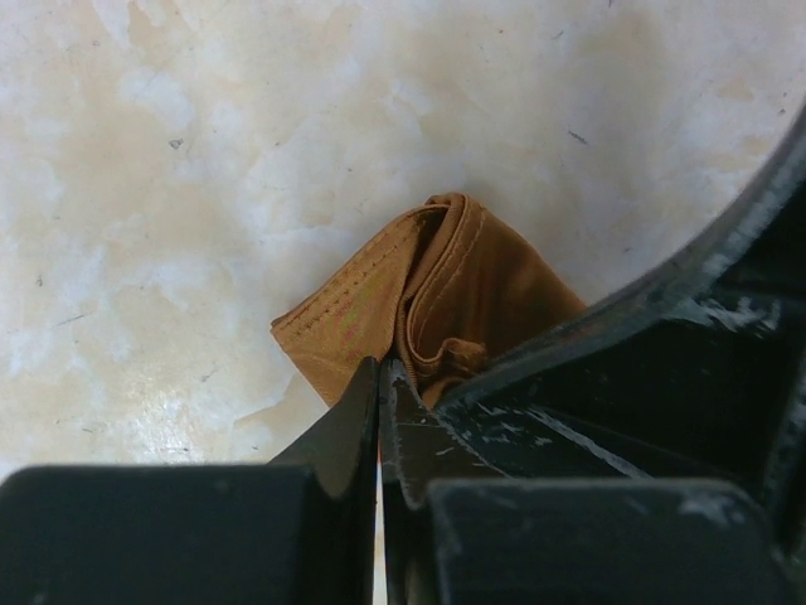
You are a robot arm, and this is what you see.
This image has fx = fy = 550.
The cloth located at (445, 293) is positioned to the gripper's right.
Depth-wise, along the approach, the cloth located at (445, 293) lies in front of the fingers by 2.0 cm.
